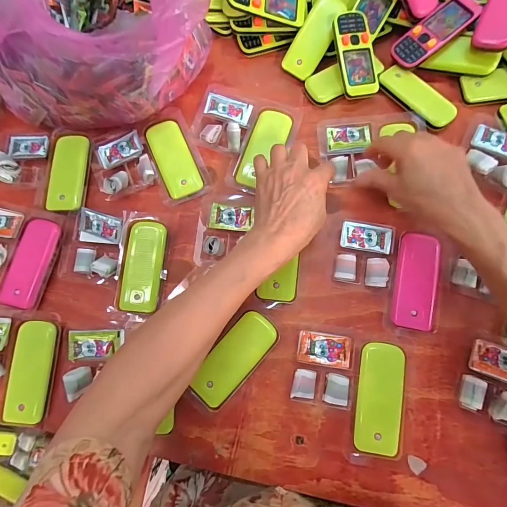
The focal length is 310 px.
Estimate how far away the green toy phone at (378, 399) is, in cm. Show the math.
Edge pixels: (385, 342), (375, 454)
Physical size across the line of sight ~ 11.5 cm
Apparent size = sqrt((385 - 375)**2 + (454 - 342)**2) = 112 px
Depth = focal length * physical size / apparent size = 310 * 11.5 / 112 = 31.8 cm
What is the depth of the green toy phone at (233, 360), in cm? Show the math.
Edge pixels: (267, 318), (200, 400)
Physical size across the line of sight ~ 11.3 cm
Apparent size = sqrt((267 - 200)**2 + (400 - 318)**2) = 106 px
Depth = focal length * physical size / apparent size = 310 * 11.3 / 106 = 33.0 cm
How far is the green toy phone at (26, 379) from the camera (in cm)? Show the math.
Edge pixels: (40, 320), (20, 426)
Physical size across the line of sight ~ 11.6 cm
Apparent size = sqrt((40 - 20)**2 + (426 - 320)**2) = 108 px
Depth = focal length * physical size / apparent size = 310 * 11.6 / 108 = 33.3 cm
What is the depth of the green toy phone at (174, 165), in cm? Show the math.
Edge pixels: (158, 122), (189, 196)
Physical size across the line of sight ~ 10.1 cm
Apparent size = sqrt((189 - 158)**2 + (196 - 122)**2) = 80 px
Depth = focal length * physical size / apparent size = 310 * 10.1 / 80 = 39.1 cm
